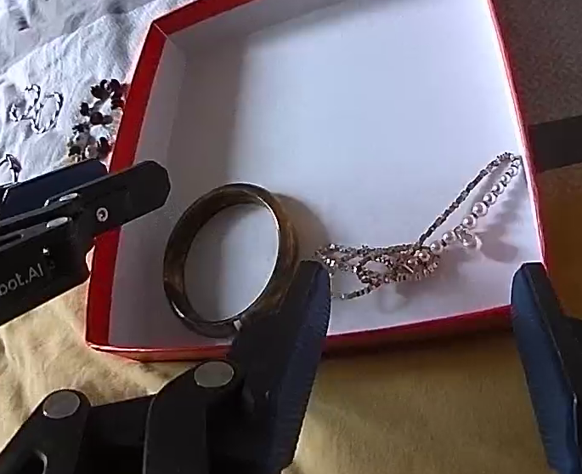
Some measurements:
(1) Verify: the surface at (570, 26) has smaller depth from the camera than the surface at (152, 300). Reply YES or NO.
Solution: YES
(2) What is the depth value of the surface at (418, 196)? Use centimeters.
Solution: 21.9 cm
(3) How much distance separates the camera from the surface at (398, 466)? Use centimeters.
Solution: 17.9 cm
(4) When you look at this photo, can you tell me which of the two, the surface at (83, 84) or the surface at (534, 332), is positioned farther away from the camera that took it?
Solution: the surface at (83, 84)
